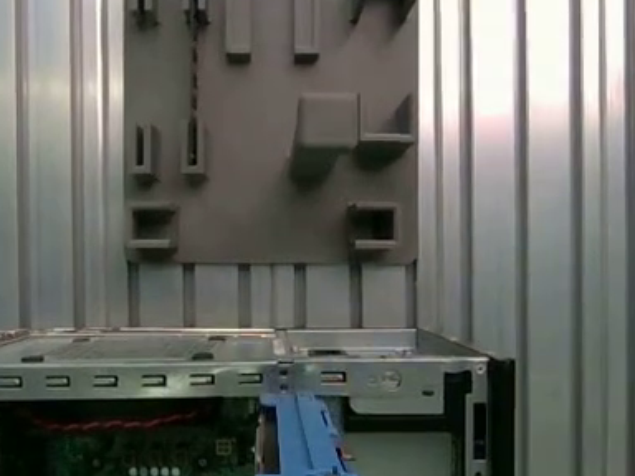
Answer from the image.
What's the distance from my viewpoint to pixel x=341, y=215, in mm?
Pixel x=341, y=215 sits about 465 mm away.

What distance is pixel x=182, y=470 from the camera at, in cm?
I'd estimate 43.6 cm.

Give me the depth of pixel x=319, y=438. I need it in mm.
195 mm from the camera.

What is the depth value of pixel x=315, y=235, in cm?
Approximately 46.3 cm.

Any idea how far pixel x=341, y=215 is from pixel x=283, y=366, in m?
Around 0.188 m.

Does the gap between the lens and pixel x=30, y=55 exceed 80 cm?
no

